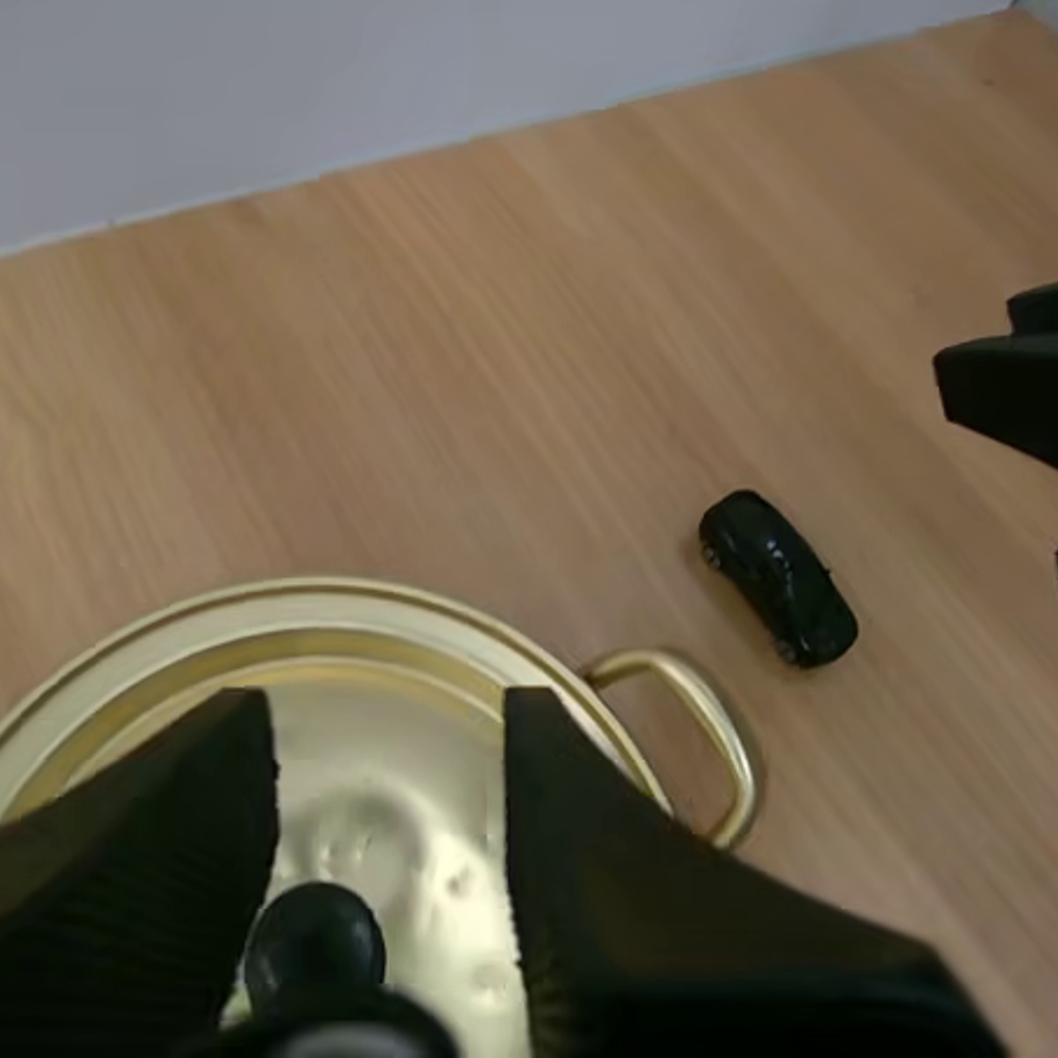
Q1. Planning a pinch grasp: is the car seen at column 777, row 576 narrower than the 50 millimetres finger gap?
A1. yes

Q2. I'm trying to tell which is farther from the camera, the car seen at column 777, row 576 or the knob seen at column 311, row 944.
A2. the car

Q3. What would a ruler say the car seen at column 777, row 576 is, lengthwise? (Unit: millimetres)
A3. 67 millimetres

